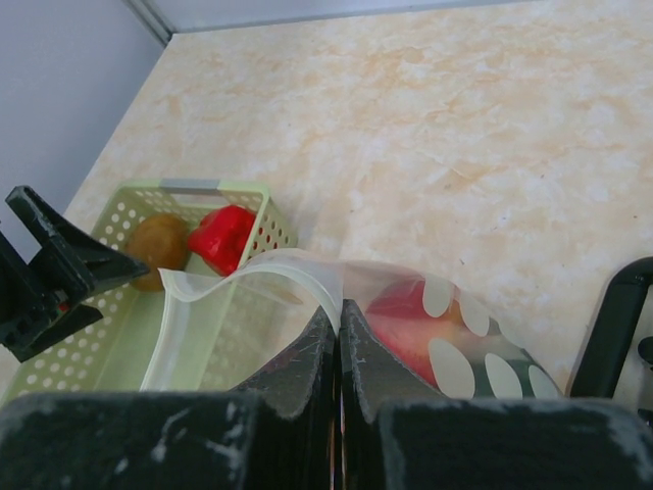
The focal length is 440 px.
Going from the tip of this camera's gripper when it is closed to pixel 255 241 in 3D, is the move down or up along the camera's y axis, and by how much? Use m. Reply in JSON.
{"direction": "up", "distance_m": 0.025}

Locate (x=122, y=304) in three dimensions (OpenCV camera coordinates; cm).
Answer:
(-23.0, 6.8, 51.1)

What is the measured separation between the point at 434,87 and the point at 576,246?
24.6 cm

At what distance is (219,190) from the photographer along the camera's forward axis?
0.437 metres

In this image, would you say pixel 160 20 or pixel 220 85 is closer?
pixel 220 85

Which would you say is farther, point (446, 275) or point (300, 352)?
point (446, 275)

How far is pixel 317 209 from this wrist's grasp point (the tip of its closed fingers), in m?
0.340

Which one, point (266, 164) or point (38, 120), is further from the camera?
point (38, 120)

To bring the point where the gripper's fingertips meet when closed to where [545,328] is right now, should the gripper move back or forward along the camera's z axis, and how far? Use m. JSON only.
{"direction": "forward", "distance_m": 0.191}

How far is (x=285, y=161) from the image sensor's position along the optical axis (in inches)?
21.12

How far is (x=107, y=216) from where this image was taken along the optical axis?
48.2cm

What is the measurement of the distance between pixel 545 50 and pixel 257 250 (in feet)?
1.220

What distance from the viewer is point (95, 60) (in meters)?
0.733

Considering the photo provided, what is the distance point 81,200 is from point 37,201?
1.086 ft

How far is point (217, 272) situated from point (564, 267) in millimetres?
320

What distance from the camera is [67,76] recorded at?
70.0 centimetres

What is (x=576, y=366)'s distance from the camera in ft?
1.045

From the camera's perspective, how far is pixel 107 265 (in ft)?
1.248

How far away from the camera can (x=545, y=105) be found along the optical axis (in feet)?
1.413

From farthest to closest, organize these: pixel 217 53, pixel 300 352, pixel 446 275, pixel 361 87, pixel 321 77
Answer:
pixel 217 53, pixel 321 77, pixel 361 87, pixel 446 275, pixel 300 352

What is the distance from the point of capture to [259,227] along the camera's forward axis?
0.398m

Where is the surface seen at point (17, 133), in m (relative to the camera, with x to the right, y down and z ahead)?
(-0.442, -0.160, 0.654)

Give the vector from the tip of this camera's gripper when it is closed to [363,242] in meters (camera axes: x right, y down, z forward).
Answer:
(0.033, -0.024, 0.293)

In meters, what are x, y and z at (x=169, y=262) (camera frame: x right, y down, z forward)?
(-0.168, 0.019, 0.484)

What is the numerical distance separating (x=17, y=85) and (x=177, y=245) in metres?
0.388

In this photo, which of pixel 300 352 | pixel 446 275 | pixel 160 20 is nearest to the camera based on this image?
pixel 300 352

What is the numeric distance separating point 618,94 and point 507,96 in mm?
103
